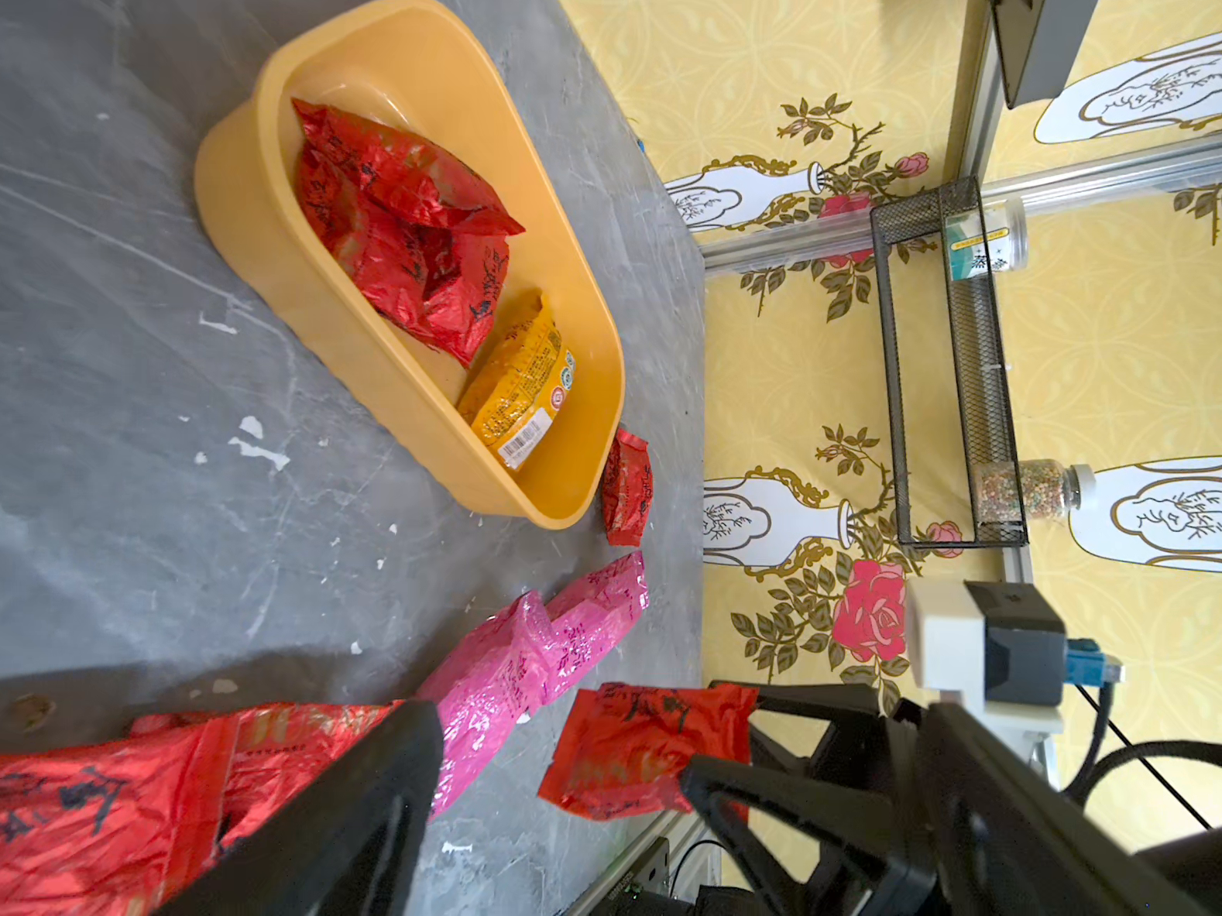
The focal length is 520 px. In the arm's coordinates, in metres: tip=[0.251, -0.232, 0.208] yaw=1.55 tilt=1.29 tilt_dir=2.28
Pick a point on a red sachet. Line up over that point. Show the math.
Red sachet: pixel (633, 733)
Where the gripper would land: (80, 663)
Offset right in the picture: about 0.133 m
Offset up in the picture: about -0.040 m
Picture right, in the arm's axes = (cos(yaw), sin(yaw)) = (cos(1.55), sin(1.55)) = (0.021, 1.000)
Picture up, in the arm's axes = (-sin(yaw), cos(yaw)) = (-1.000, 0.021)
Move = offset right * picture right + offset up * picture up = 0.133 * (0.021, 1.000) + (-0.040) * (-1.000, 0.021) = (0.043, 0.132) m
Goal = tip + move = (0.251, -0.232) + (0.043, 0.132) = (0.294, -0.100) m
Distance to move = sqrt(0.043^2 + 0.132^2) = 0.139 m
Already lined up (within 0.02 m)? 0.139 >= 0.02, so no
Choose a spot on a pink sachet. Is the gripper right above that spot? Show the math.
Pink sachet: pixel (525, 656)
Where the gripper would land: (80, 663)
Offset right in the picture: about 0.177 m
Offset up in the picture: about -0.021 m
Picture right, in the arm's axes = (cos(yaw), sin(yaw)) = (cos(1.55), sin(1.55)) = (0.021, 1.000)
Picture up, in the arm's axes = (-sin(yaw), cos(yaw)) = (-1.000, 0.021)
Move = offset right * picture right + offset up * picture up = 0.177 * (0.021, 1.000) + (-0.021) * (-1.000, 0.021) = (0.025, 0.177) m
Goal = tip + move = (0.251, -0.232) + (0.025, 0.177) = (0.276, -0.055) m
Distance to move = sqrt(0.025^2 + 0.177^2) = 0.179 m
Lined up (within 0.02 m)? 0.179 >= 0.02, so no
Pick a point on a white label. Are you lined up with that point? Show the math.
White label: pixel (520, 446)
Where the gripper would land: (80, 663)
Offset right in the picture: about 0.176 m
Offset up in the picture: about 0.099 m
Picture right, in the arm's axes = (cos(yaw), sin(yaw)) = (cos(1.55), sin(1.55)) = (0.021, 1.000)
Picture up, in the arm's axes = (-sin(yaw), cos(yaw)) = (-1.000, 0.021)
Move = offset right * picture right + offset up * picture up = 0.176 * (0.021, 1.000) + 0.099 * (-1.000, 0.021) = (-0.095, 0.178) m
Goal = tip + move = (0.251, -0.232) + (-0.095, 0.178) = (0.156, -0.054) m
Distance to move = sqrt((-0.095)^2 + 0.178^2) = 0.202 m
Lined up (within 0.02 m)? 0.202 >= 0.02, so no
